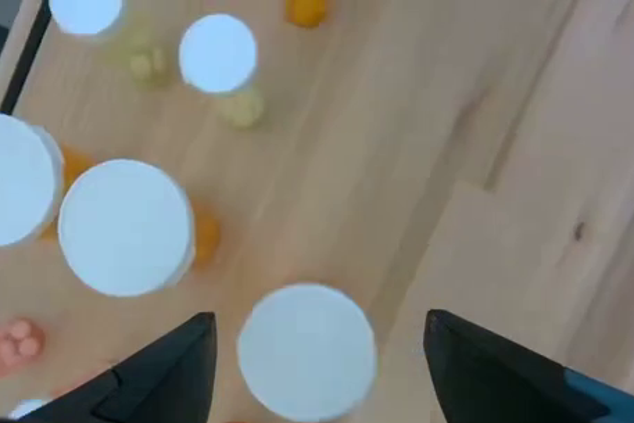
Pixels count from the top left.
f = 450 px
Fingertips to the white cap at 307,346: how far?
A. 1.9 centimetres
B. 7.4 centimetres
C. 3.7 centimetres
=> C
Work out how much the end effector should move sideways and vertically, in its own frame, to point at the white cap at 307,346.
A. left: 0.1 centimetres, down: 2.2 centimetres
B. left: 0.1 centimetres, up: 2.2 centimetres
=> A
